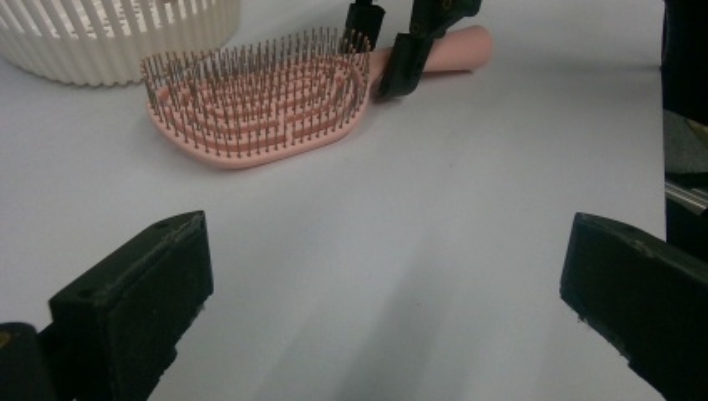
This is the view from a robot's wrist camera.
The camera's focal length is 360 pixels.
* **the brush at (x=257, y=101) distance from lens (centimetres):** 20
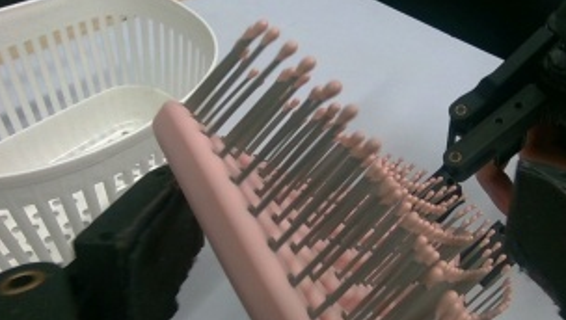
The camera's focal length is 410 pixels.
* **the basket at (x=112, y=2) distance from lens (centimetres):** 25
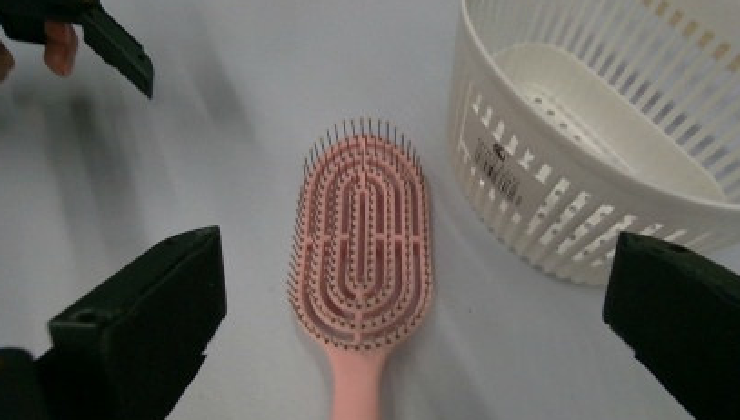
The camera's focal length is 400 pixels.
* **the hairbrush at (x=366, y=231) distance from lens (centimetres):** 21
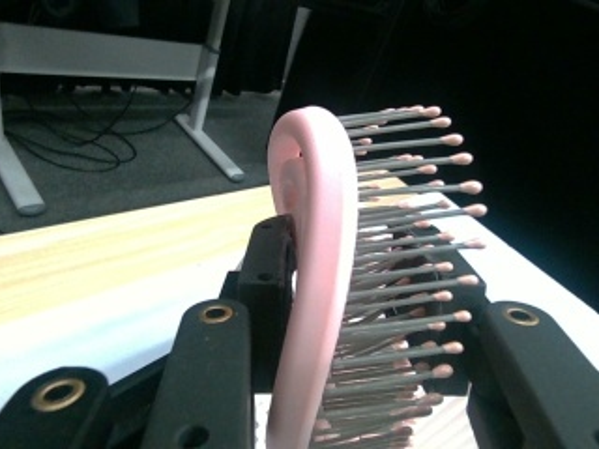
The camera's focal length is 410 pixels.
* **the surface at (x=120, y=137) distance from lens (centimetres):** 166
